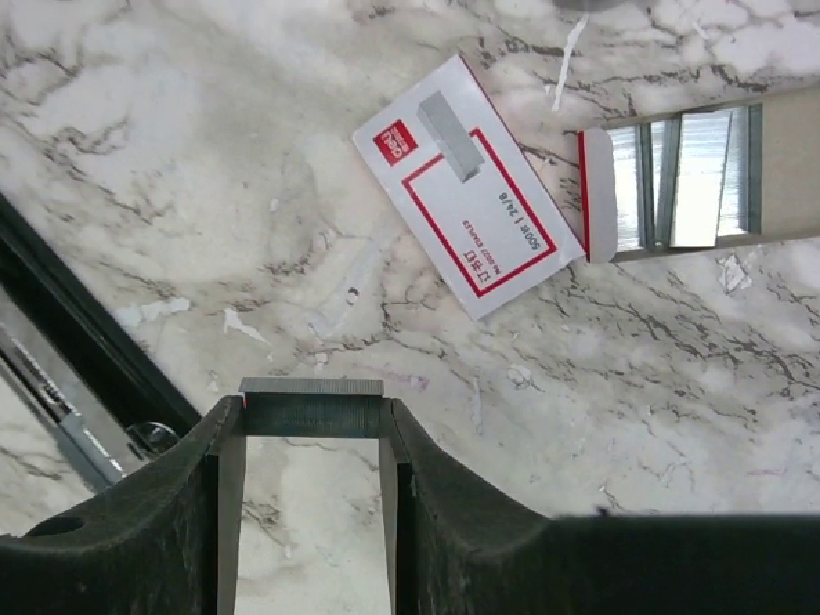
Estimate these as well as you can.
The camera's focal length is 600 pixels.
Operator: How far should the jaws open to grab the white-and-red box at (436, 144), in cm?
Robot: 3.8 cm wide.
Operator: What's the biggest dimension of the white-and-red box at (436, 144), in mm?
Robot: It measures roughly 68 mm.
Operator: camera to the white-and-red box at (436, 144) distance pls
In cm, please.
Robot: The camera is 17.6 cm from the white-and-red box at (436, 144).
